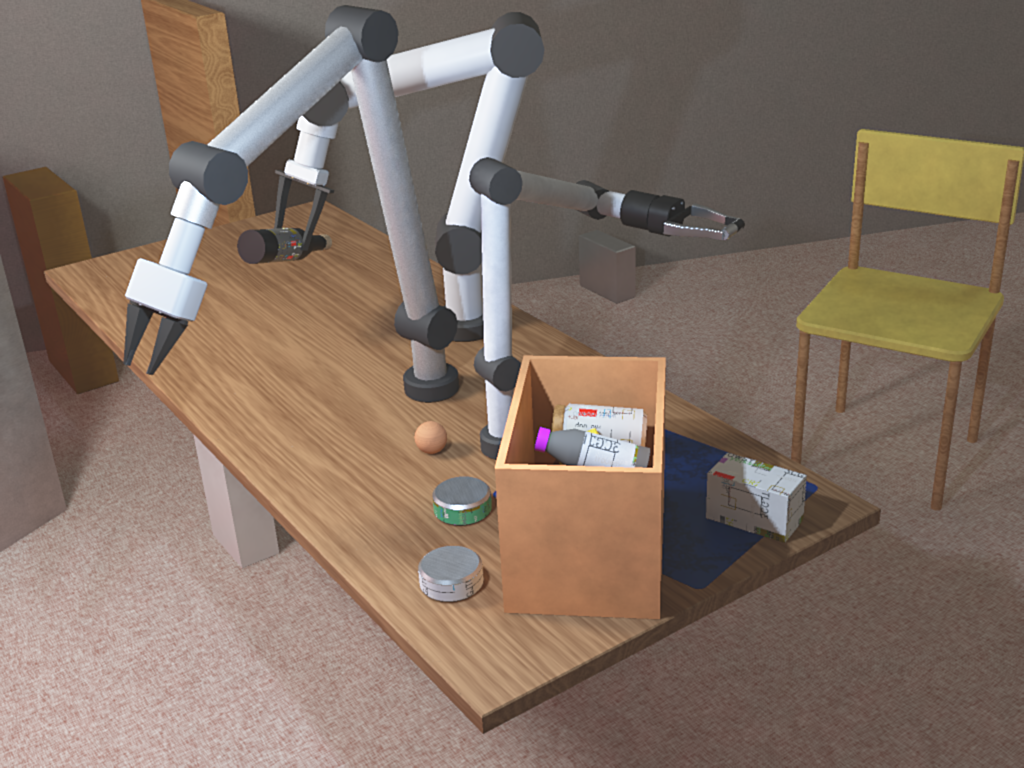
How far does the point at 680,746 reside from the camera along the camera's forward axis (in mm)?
2506

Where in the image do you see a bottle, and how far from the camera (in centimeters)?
(590,449), 154.3 centimeters

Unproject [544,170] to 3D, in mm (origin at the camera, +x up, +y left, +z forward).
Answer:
(767, -117, 4434)

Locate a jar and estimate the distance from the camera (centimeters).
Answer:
(603, 421), 168.4 centimeters

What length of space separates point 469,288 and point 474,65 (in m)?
0.407

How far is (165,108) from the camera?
3.744 metres

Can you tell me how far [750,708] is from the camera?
8.505 feet

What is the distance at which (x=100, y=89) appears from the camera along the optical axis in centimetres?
395.3

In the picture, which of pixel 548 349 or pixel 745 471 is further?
pixel 548 349

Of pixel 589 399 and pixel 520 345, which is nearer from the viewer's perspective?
pixel 589 399

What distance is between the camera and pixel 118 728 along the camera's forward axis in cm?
263.0

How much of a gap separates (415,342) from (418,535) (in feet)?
1.397

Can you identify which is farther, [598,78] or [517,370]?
[598,78]

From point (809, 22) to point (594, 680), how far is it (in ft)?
8.997

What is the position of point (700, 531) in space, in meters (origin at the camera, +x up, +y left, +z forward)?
(-0.207, -0.265, 1.733)

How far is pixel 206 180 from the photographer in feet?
5.325

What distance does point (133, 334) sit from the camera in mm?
1671

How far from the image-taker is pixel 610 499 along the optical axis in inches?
58.77

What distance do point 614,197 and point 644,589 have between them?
2.610ft
